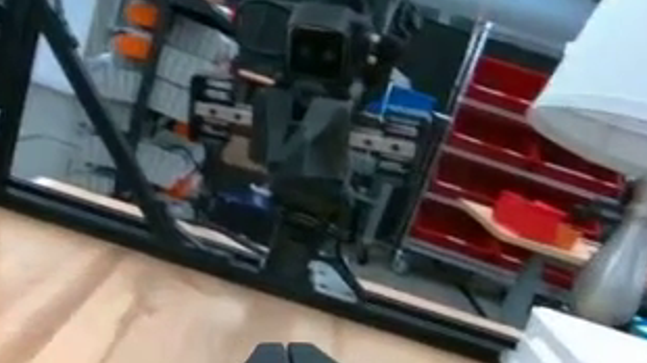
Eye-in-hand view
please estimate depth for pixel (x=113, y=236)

Roughly 74.0 centimetres.

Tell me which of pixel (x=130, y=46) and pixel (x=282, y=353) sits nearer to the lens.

Pixel (x=282, y=353).

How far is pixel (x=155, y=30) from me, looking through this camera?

Roughly 266.1 centimetres.

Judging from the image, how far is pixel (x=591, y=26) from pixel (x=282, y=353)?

Roughly 60.7 centimetres.

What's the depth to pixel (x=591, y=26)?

Roughly 63.9 centimetres.

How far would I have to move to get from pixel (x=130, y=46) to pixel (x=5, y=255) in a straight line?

Roughly 223.2 centimetres.

